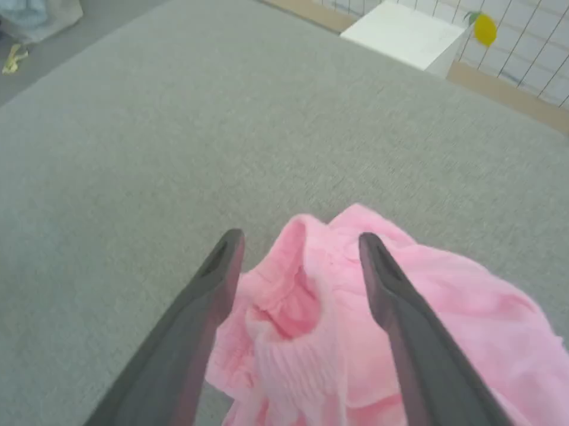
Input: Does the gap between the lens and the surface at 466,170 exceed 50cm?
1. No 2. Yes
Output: 1
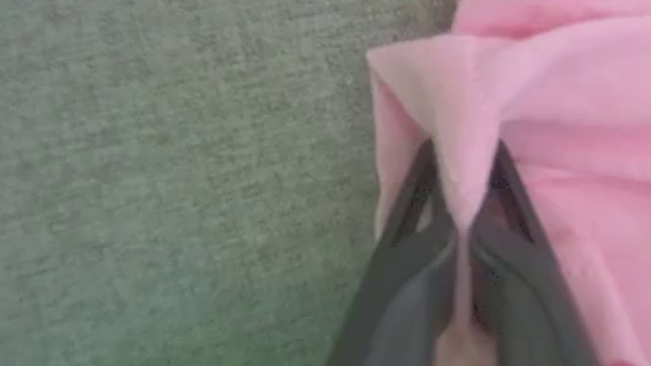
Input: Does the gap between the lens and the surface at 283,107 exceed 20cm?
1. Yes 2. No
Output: 2
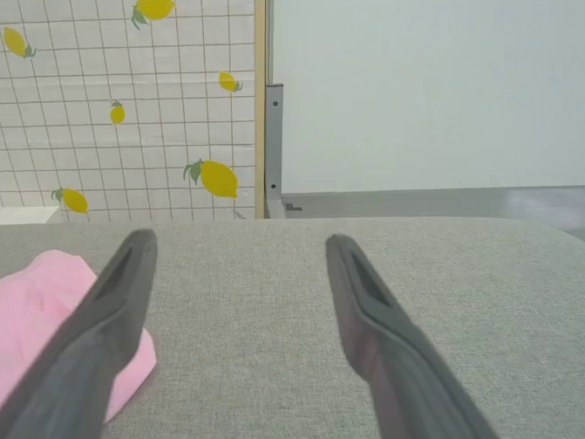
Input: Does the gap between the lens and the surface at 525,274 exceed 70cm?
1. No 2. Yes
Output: 1
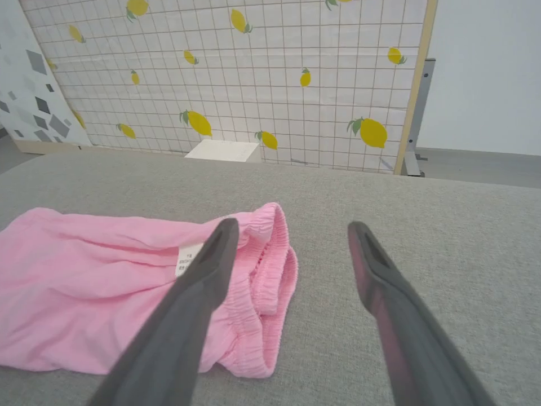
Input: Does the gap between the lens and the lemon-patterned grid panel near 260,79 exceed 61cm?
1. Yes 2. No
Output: 1
